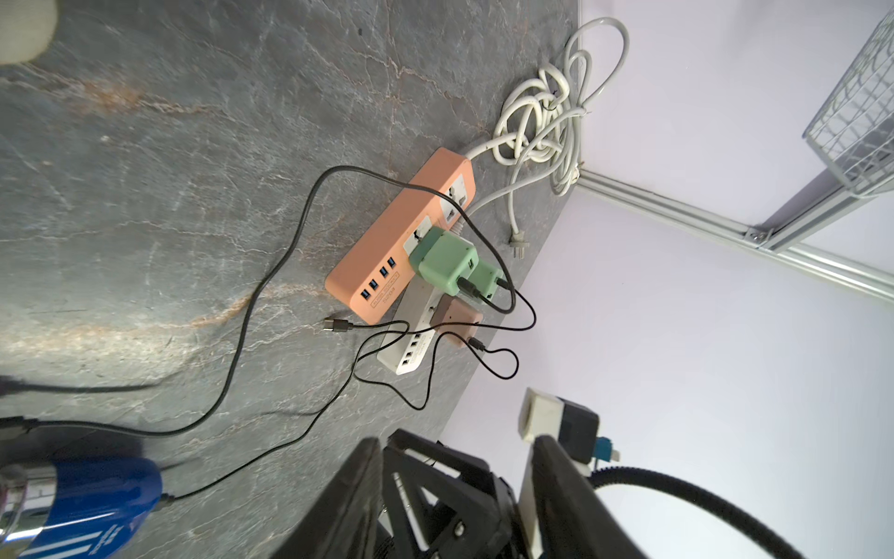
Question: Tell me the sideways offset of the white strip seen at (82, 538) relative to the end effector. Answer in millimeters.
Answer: left: 175 mm

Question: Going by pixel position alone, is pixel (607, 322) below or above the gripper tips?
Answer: above

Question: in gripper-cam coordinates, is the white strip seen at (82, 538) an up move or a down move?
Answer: down

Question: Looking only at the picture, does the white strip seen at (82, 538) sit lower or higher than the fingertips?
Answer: lower

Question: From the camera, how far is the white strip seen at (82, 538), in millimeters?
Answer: 149 mm

